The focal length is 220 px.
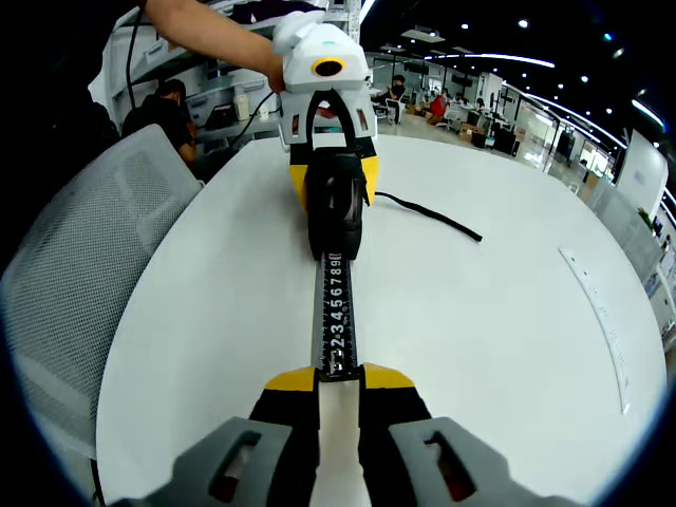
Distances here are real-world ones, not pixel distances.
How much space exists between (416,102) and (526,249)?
573.5 centimetres

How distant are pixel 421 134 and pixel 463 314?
4003 mm

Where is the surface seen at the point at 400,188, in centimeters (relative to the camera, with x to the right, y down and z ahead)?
(8.4, -10.5, 30.4)

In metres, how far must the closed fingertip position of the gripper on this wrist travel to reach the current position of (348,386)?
0.017

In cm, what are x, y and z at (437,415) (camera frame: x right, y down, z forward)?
(6.2, 10.0, 11.1)

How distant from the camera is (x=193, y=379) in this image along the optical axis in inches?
4.68

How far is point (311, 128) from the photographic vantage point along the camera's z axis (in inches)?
7.50

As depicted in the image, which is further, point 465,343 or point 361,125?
point 361,125

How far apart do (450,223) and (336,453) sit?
25.4 cm

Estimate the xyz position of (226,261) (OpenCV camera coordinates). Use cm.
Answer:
(-11.4, 0.0, 20.0)

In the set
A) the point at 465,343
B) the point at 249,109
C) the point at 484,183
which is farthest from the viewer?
the point at 249,109

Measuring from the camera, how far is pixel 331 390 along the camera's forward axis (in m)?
0.124

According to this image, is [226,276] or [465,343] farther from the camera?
[226,276]

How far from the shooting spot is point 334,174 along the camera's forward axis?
0.158 m

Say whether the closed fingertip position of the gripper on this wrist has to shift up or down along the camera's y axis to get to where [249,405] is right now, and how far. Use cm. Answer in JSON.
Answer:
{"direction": "down", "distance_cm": 3.1}

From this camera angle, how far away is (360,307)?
0.170 metres

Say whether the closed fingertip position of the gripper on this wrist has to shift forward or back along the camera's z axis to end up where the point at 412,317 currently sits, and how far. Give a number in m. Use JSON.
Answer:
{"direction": "forward", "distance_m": 0.038}

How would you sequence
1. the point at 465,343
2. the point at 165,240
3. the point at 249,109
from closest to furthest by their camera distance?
the point at 465,343
the point at 165,240
the point at 249,109

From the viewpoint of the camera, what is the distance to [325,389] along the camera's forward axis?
4.90 inches

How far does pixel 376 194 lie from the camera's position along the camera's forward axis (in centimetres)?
26.9

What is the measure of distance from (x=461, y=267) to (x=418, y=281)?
53 millimetres

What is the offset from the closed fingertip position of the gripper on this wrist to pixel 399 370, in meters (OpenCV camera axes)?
(0.034, 0.012, 0.010)

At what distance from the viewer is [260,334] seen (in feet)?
0.494

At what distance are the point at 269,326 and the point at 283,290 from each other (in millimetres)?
34

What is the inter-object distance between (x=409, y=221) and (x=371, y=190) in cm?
6.7

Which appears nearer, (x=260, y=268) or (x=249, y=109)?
(x=260, y=268)

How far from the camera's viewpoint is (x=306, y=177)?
19.3cm
